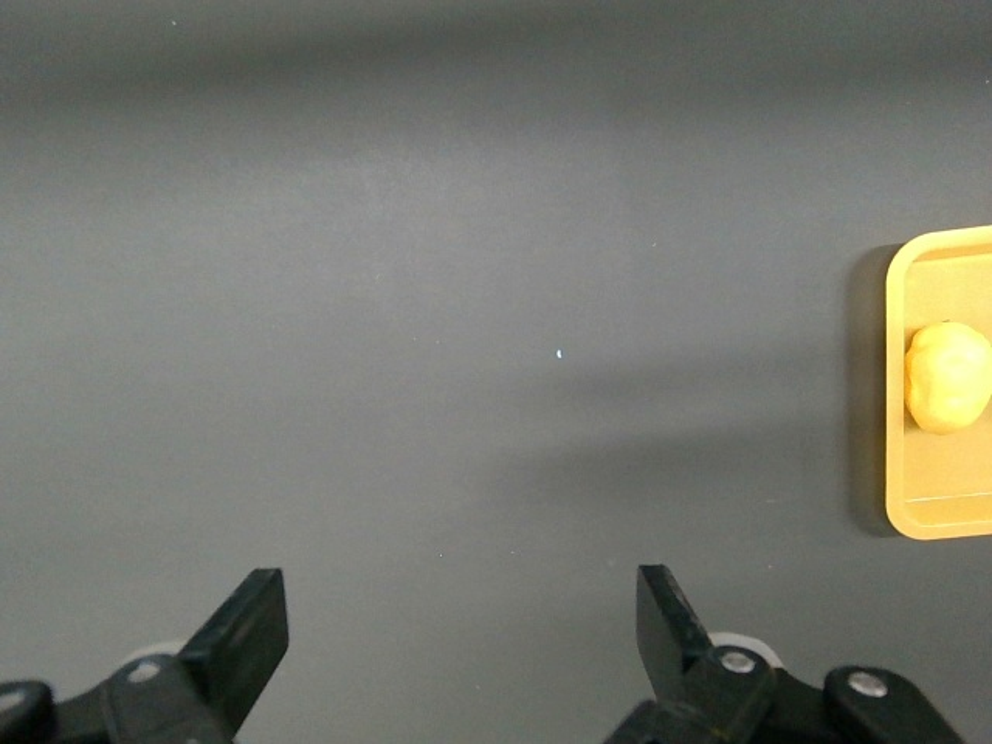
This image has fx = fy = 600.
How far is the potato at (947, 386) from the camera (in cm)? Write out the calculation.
True span ≈ 8.8 cm
Edge pixels: (947, 323), (947, 431)
Span in pixels = 431 − 323 = 108 px
Distance = focal length × true span / span in pixels = 600 × 8.8 / 108 = 48.9 cm
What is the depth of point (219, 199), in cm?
51.5
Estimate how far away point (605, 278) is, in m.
0.518
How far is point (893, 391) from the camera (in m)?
0.500
